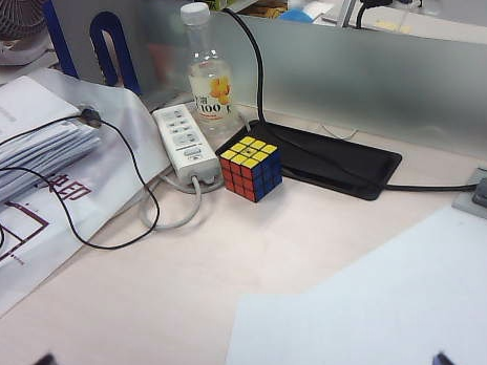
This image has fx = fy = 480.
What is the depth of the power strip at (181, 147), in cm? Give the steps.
Actual size ≈ 5.7 cm
Opposite edges: (168, 153), (205, 138)
Apparent size = √((205 − 168)² + (153 − 138)²) = 40 px
Distance = focal length × actual size ÷ apparent size = 480 × 5.7 ÷ 40 = 68.4 cm
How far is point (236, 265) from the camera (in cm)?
55.1
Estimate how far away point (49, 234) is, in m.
0.58
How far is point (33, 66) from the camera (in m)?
0.93
